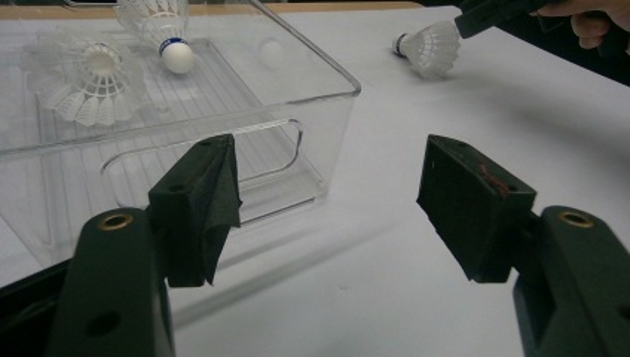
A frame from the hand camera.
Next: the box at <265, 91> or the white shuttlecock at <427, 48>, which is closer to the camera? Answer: the box
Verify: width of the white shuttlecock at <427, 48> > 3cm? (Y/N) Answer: Y
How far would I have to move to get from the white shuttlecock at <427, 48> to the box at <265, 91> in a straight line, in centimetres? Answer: ~20.5cm
